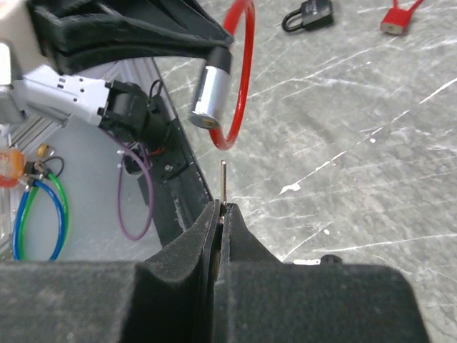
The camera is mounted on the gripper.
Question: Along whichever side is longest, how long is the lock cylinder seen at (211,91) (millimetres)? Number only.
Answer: 64

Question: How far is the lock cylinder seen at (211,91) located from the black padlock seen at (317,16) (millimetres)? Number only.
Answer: 383

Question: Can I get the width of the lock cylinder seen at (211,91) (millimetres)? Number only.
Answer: 23

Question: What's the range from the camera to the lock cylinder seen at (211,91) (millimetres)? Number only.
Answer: 221

